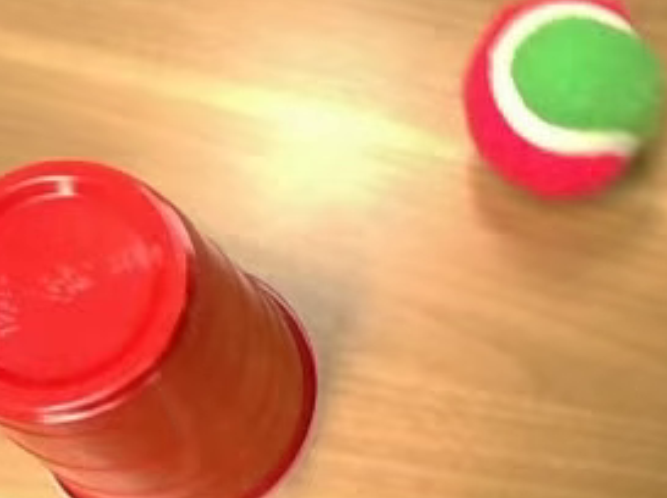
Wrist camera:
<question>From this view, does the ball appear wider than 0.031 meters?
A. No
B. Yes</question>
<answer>B</answer>
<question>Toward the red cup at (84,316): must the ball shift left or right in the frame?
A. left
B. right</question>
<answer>A</answer>
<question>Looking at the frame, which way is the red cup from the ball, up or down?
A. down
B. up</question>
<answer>A</answer>
